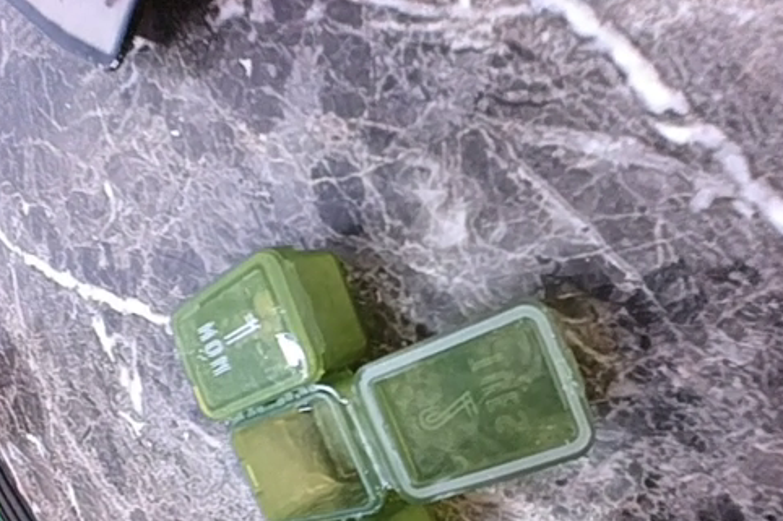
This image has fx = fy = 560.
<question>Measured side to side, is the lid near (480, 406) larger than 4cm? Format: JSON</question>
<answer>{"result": false}</answer>
